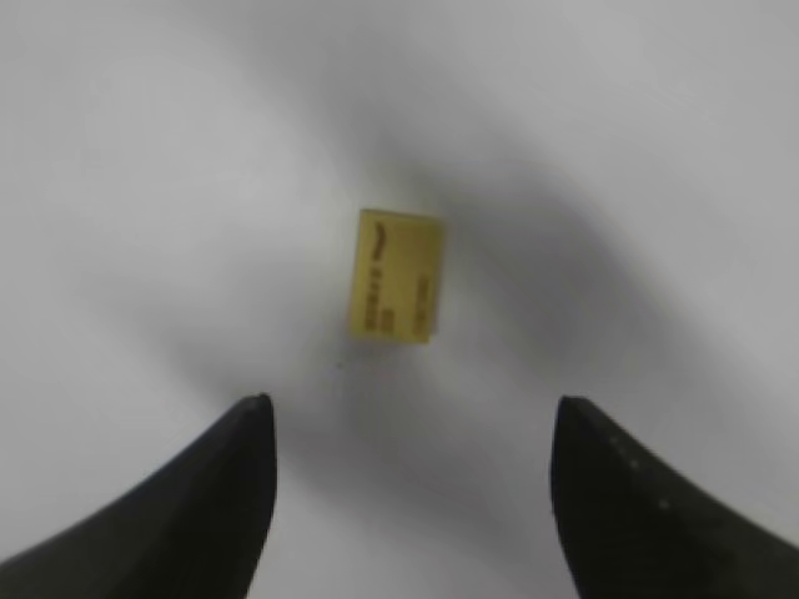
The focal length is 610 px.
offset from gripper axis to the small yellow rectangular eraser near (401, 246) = 0.2 cm to the left and 2.6 cm up
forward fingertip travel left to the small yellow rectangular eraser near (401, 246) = 4.4 cm
